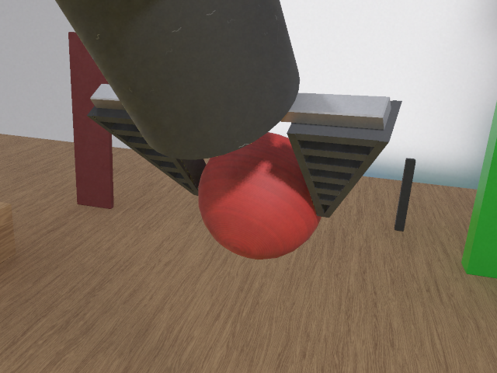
> The ball at (257, 200) — depth, in cm?
18.8 cm.
> Please tell me the depth of the point at (457, 252) as seen from the camera. Give it in cm.
273.0 cm.
> Camera distance of the point at (258, 197), in cm?
18.8 cm.
> If I'm looking through this camera, how far away is the point at (178, 163), in cm?
20.7 cm.
> depth from camera for the point at (83, 208)
Give it in cm.
302.3 cm.
